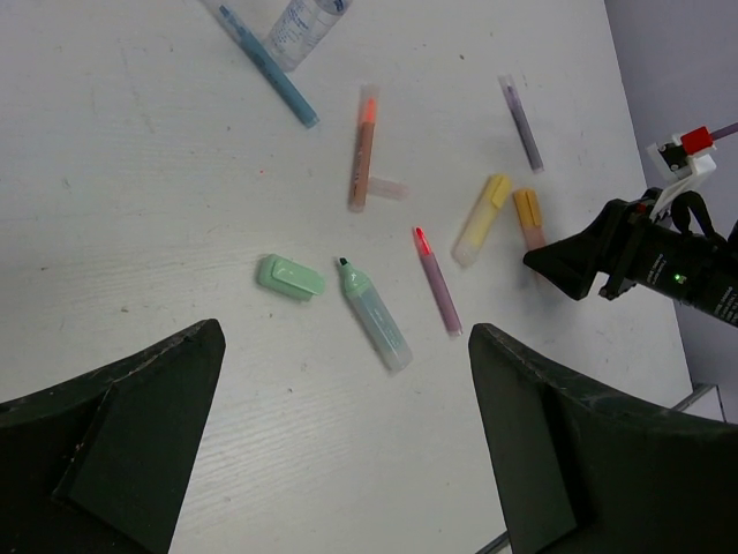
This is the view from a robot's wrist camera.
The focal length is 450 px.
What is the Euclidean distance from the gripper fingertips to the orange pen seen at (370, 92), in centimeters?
31.9 cm.

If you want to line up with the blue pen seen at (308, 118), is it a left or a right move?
Left.

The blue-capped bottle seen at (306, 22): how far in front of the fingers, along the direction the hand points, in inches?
9.9 in.

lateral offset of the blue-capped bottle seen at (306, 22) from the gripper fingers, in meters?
0.034 m to the left.

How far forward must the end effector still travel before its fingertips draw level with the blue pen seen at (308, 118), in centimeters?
24.5 cm.

